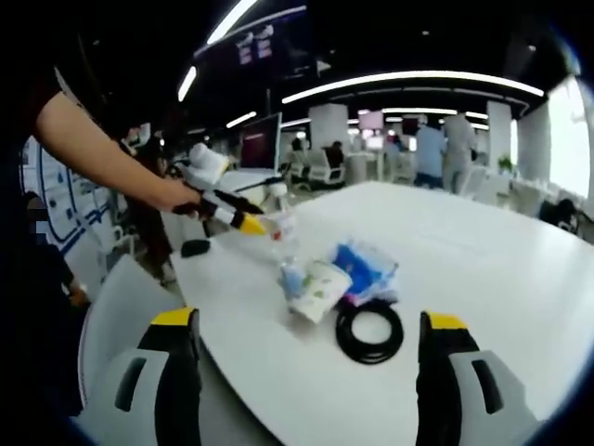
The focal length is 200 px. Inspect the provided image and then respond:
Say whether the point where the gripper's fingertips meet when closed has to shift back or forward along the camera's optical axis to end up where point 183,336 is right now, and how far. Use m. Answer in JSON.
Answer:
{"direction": "back", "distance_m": 0.059}

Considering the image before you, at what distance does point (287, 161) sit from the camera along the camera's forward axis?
4.30 metres

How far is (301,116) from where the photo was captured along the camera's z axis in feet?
17.89

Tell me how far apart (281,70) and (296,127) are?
5.60 m

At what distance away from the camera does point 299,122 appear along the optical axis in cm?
551.7

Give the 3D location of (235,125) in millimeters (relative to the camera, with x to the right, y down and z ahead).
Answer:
(-2212, -3173, 5355)

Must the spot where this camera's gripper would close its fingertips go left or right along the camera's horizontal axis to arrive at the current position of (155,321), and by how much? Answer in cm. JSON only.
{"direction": "left", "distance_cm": 9.2}

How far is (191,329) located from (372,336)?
252mm

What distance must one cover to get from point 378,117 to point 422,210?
310.9 cm

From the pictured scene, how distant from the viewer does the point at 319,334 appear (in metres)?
0.26

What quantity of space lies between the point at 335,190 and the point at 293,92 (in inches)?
134.51

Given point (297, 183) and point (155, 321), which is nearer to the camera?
point (155, 321)

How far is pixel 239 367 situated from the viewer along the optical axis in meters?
0.21

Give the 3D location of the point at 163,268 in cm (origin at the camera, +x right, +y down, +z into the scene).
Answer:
(-140.2, 41.2, 155.0)

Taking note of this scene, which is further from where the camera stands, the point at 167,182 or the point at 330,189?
the point at 330,189

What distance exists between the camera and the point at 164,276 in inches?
61.79

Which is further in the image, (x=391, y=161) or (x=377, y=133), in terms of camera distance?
(x=391, y=161)

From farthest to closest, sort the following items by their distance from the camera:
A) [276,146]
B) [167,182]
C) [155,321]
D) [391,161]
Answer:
[391,161]
[276,146]
[167,182]
[155,321]

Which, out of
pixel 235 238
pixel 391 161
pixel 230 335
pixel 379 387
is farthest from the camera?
pixel 391 161

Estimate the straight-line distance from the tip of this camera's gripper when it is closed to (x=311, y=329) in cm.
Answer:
17.6

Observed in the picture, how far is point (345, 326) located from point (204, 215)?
1.023 feet

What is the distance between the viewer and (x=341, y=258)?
0.38 m

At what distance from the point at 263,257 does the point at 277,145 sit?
16.74 inches

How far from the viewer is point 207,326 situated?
275mm

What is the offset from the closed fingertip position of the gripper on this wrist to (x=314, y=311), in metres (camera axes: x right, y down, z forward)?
(0.001, 0.062, 0.125)

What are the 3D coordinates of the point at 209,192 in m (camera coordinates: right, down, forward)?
(-0.171, -0.060, 0.318)

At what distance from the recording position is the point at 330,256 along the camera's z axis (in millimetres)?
454
